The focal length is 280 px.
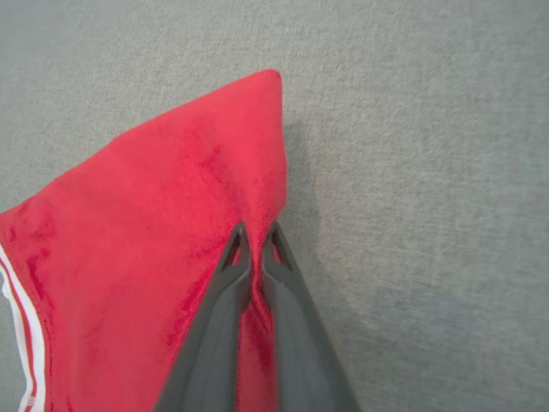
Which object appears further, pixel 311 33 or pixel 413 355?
pixel 311 33

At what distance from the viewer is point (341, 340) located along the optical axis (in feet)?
0.440

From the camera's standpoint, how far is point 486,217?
0.132 meters

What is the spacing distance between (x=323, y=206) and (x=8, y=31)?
0.460m

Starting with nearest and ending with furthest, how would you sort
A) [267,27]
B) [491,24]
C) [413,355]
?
[413,355]
[491,24]
[267,27]

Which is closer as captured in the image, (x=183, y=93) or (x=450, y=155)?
(x=450, y=155)

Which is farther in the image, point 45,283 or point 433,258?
point 45,283

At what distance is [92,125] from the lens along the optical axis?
21.2 cm

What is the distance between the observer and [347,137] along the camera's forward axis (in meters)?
0.156

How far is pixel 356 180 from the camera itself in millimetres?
149

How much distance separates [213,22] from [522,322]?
25.1 centimetres

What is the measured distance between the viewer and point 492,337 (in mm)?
122

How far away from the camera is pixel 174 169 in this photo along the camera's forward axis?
6.32 inches

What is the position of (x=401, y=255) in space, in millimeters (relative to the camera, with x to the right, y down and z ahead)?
(58, 23, 137)

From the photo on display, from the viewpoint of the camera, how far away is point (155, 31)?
0.220m

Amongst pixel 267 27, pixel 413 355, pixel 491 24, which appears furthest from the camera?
pixel 267 27

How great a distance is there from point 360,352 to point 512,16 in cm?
19.0

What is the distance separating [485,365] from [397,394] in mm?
37

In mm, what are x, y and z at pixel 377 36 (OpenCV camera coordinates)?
(59, -98, 168)

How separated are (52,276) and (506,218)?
25.6cm

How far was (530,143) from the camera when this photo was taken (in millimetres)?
135

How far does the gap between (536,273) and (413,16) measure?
146 mm

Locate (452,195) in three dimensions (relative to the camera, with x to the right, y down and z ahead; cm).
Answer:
(8.2, -0.5, 13.8)
